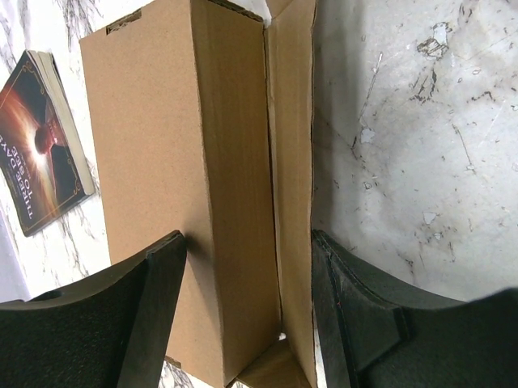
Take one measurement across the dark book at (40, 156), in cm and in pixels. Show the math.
Physical size: about 15.1 cm
Endpoints: (13, 71), (59, 215)
Size in the image = sqrt((59 - 13)^2 + (215 - 71)^2) = 151 px
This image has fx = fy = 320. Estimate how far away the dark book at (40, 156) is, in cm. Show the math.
Distance = focal length * physical size / size in the image = 320 * 15.1 / 151 = 32.0 cm
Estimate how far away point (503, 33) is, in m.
0.109
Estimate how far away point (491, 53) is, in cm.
11.1
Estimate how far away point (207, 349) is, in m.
0.154
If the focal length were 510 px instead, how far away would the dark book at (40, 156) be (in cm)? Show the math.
Distance = focal length * physical size / size in the image = 510 * 15.1 / 151 = 51.0 cm
